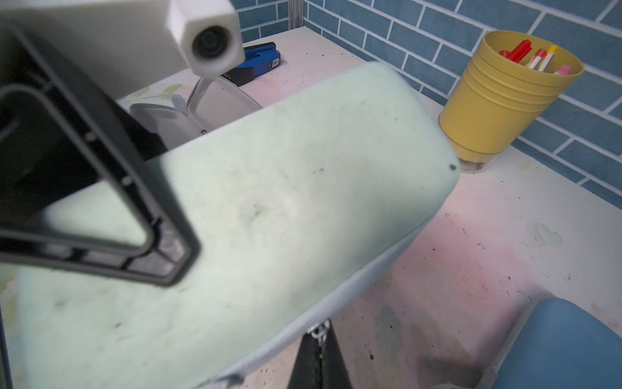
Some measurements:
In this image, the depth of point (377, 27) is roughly 531 millimetres.
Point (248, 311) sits 68 millimetres from the camera.
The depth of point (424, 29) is 464 millimetres.
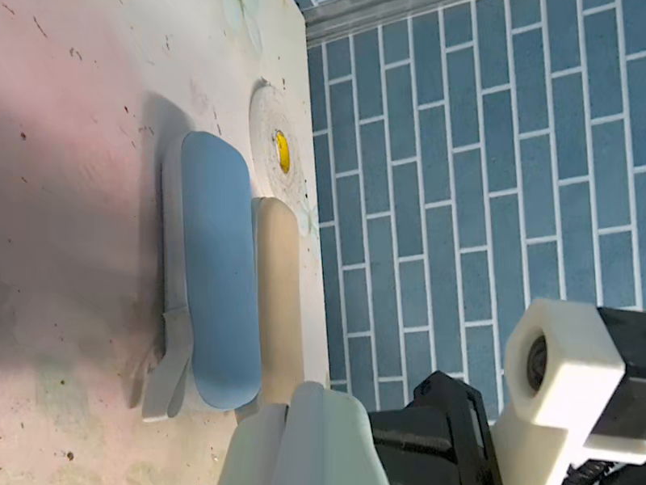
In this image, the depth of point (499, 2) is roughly 766 millimetres.
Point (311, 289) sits 664 millimetres from the camera.
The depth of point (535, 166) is 725 millimetres.
